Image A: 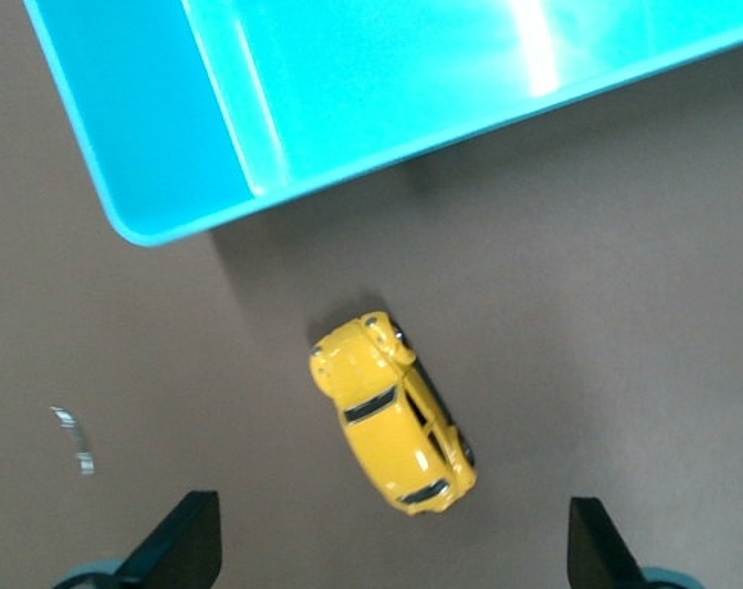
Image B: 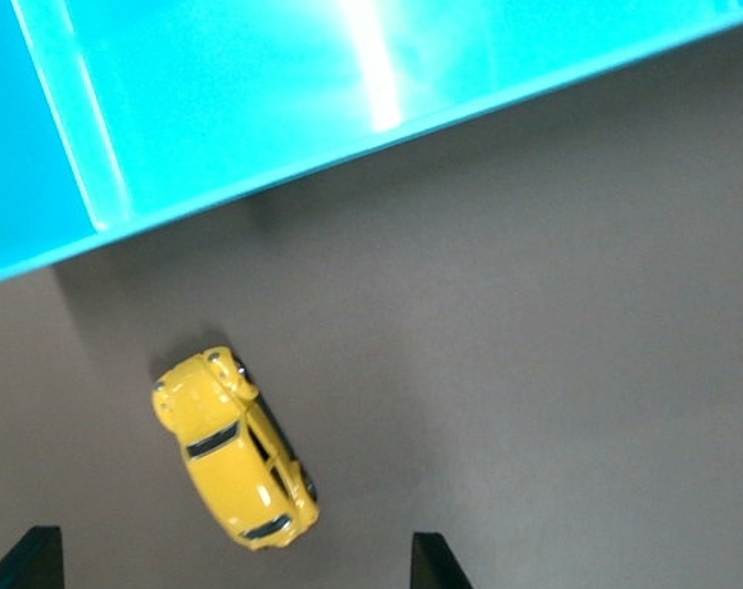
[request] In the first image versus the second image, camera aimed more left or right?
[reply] Left
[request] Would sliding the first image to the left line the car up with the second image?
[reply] Yes
